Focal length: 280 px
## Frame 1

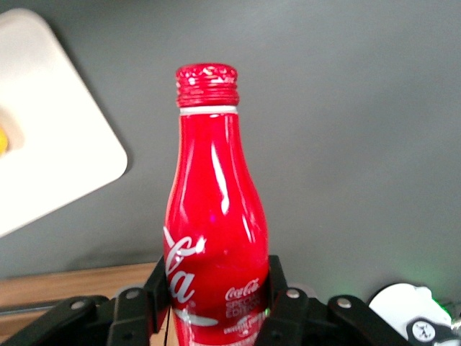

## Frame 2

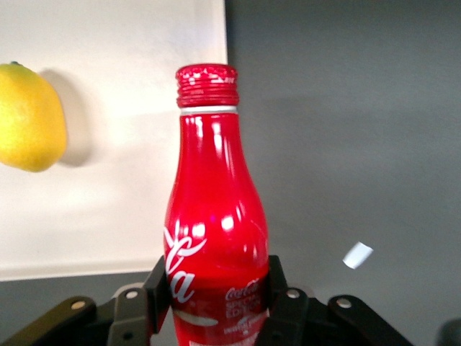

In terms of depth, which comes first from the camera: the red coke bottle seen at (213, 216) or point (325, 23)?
red coke bottle seen at (213, 216)
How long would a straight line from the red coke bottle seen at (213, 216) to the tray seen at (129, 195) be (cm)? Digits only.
17.8
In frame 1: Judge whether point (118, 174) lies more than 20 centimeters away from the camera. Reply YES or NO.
YES
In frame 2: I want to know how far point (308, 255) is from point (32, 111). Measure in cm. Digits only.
27.6
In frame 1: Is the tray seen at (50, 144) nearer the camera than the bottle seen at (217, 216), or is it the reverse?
bottle
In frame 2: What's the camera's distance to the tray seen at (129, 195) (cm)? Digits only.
26.3
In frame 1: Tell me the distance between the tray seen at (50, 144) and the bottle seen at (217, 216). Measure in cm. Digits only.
43.8
